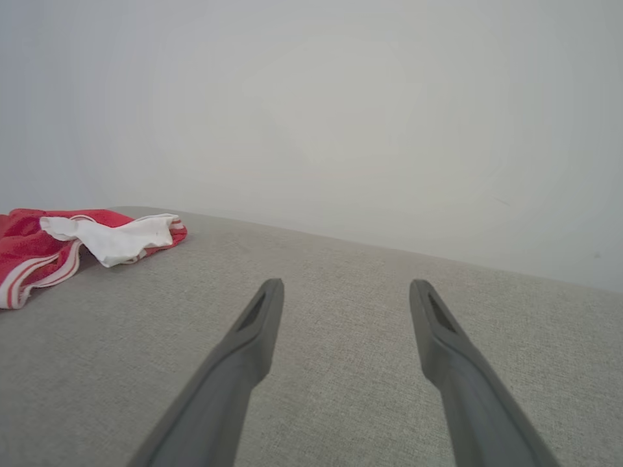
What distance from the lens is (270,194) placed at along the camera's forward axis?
65.2 cm

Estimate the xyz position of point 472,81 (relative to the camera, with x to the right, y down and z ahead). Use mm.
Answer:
(222, -210, 419)

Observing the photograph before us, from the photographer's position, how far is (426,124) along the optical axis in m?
0.47

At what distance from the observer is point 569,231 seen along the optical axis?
1.437 feet

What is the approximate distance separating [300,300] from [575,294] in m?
0.27

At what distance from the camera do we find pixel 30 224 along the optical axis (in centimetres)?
40.6

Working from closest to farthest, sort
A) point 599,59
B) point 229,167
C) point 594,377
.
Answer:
1. point 594,377
2. point 599,59
3. point 229,167

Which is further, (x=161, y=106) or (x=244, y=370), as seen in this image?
(x=161, y=106)

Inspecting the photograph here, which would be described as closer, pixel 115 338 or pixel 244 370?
pixel 244 370

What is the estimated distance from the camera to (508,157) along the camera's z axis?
0.44m

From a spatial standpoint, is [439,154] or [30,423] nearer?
[30,423]

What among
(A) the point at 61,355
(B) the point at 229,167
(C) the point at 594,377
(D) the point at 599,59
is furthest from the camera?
(B) the point at 229,167

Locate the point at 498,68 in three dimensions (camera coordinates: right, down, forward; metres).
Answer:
(0.247, -0.220, 0.398)

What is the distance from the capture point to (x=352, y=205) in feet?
1.91

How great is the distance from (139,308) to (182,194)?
495 millimetres

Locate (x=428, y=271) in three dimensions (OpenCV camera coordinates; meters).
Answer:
(0.124, 0.041, 0.331)

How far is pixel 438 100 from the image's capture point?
1.474 feet

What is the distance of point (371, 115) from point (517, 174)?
0.24 m

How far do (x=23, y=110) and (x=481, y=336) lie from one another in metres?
1.14

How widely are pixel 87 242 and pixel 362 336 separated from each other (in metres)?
0.31

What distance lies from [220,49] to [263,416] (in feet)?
1.89

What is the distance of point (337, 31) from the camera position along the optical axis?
0.47m

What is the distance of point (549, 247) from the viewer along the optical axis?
1.507 ft
